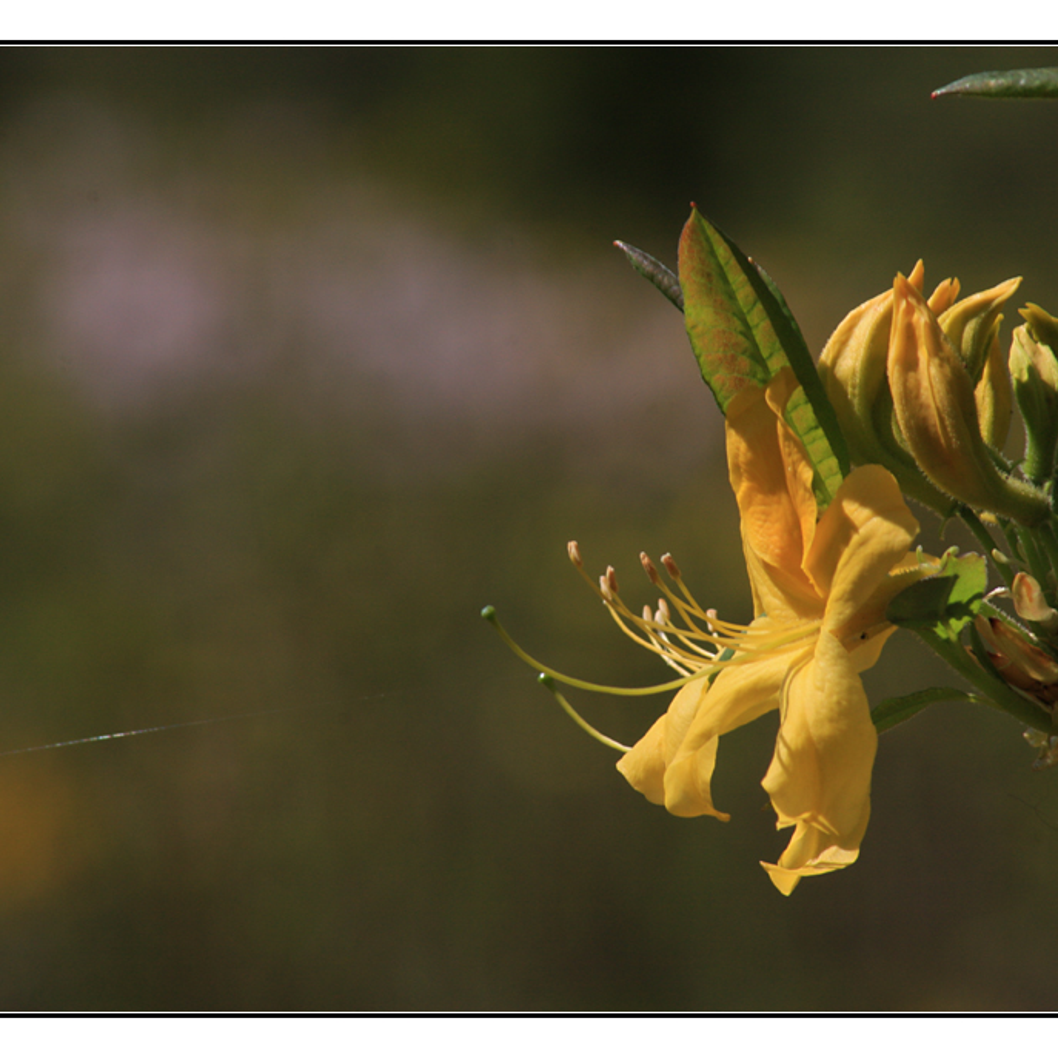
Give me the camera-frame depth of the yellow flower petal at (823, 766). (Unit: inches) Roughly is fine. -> About 5 inches.
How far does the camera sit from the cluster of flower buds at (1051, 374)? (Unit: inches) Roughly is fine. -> 6 inches from the camera.
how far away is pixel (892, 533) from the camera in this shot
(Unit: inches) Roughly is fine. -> The depth is 5 inches.
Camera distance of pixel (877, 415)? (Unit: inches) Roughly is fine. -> Looks like 5 inches.
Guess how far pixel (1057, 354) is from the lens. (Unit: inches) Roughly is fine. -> Roughly 5 inches from the viewpoint.
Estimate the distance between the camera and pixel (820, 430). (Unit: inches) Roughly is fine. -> Somewhere near 5 inches.
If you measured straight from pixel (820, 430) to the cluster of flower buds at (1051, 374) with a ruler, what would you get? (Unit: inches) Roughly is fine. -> The distance is about 1 inch.
